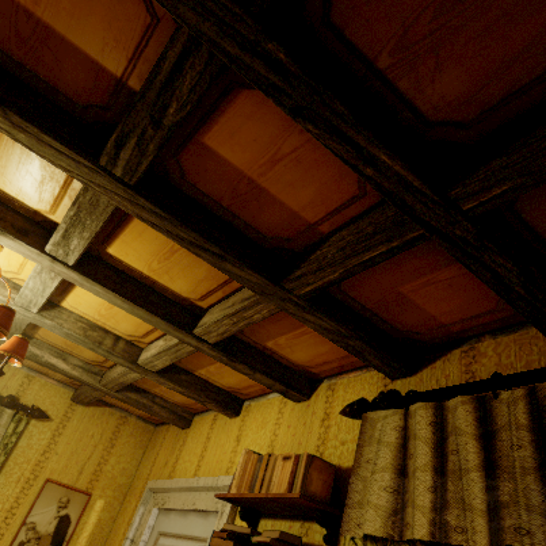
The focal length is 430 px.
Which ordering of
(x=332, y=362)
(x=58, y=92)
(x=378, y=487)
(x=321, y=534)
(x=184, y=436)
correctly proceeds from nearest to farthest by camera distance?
(x=58, y=92) < (x=378, y=487) < (x=321, y=534) < (x=332, y=362) < (x=184, y=436)

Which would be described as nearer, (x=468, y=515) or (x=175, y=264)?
(x=468, y=515)

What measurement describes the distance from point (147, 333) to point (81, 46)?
1.99 metres

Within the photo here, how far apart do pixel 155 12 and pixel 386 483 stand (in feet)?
5.94

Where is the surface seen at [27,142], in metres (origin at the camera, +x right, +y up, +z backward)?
(-0.87, 0.47, -1.58)

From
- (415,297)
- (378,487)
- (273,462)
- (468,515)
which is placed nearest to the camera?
(468,515)

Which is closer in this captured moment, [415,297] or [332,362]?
[415,297]

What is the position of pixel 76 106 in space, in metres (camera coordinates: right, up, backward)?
(-0.69, 0.59, -1.54)

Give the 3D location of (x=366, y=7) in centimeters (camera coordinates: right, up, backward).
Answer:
(23, 66, -101)

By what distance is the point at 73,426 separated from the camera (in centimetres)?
438

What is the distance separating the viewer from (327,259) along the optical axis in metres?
1.67

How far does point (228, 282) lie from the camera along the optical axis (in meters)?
2.21

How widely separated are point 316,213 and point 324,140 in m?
0.45

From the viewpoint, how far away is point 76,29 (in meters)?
1.30

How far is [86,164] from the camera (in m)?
1.59

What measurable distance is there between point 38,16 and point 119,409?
4.07m

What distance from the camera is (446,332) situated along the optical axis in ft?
6.71

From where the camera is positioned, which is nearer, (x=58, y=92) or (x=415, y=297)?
(x=58, y=92)

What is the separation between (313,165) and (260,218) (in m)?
0.38

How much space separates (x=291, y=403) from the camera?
2971 mm

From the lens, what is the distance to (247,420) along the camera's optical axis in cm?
333

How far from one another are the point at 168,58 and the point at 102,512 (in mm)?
4353

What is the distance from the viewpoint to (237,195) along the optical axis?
66.3 inches
